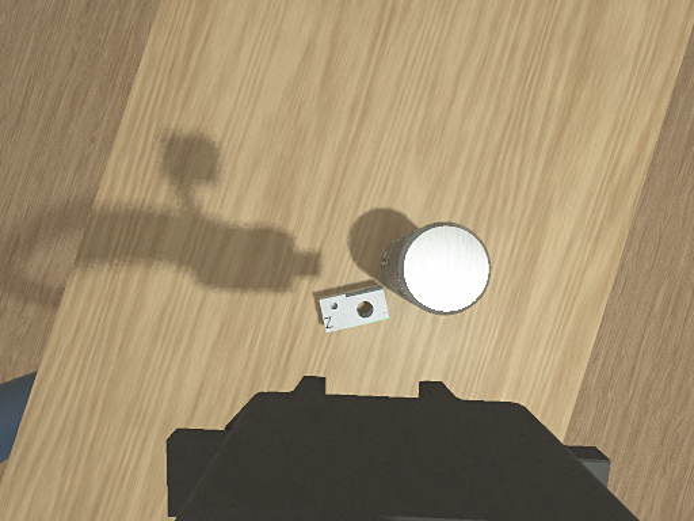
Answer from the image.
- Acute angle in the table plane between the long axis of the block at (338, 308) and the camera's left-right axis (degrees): 12
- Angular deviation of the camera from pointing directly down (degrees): 1
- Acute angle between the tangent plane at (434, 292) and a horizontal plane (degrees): 0
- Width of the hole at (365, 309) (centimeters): 1.8
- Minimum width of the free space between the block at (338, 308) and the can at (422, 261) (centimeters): 0.6
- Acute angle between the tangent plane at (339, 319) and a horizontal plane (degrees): 0
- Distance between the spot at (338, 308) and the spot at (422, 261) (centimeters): 11.8
